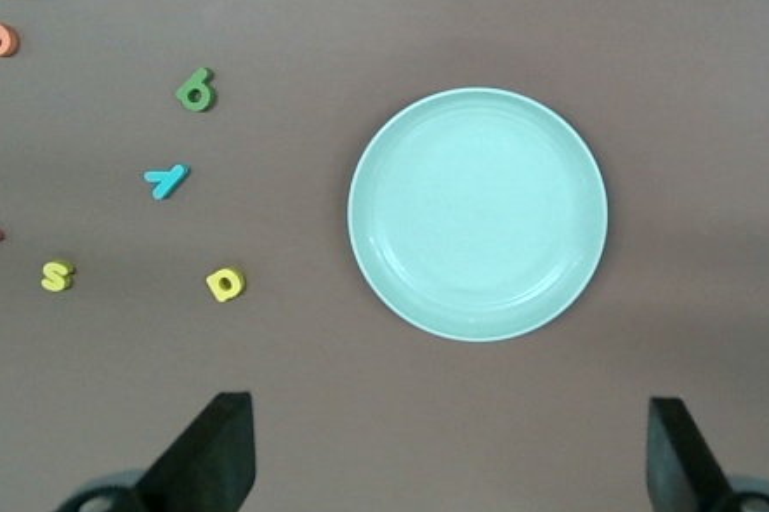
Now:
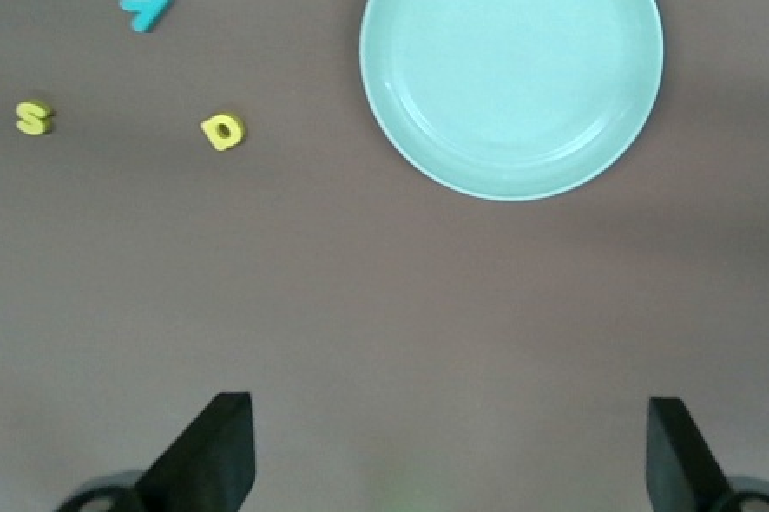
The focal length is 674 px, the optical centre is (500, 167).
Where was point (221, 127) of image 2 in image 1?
[223, 280]
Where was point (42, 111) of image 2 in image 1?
[65, 270]
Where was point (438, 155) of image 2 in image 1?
[416, 301]
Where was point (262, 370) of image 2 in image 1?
out of view
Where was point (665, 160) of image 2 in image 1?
[618, 301]
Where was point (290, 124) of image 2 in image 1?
[285, 276]
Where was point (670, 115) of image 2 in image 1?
[619, 260]
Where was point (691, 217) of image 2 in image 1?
[646, 353]
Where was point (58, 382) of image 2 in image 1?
out of view
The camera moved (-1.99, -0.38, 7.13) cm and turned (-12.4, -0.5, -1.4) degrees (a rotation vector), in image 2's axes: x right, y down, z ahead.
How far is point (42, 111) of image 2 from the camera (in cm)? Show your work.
Same point in image 1: (65, 270)
Lens distortion: small
Without the rotation = (65, 270) rotated by (12.4, 0.5, 1.4) degrees = (76, 113)
Disparity in x = 76 - 42 = 34 px
Pixels from centre = 76 - 500 = -424 px
Depth = (focal length * move right - pixels from centre * move ahead) / disparity = (674 * (-1.99) - (-424) * 7.13) / 34 = (-1341.26 - (-3023.12)) / 34 = 1681.86 / 34 = 49.5 cm
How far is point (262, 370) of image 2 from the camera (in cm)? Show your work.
Same point in image 1: out of view, so can't triangulate
Estimated depth: about 56.9 cm
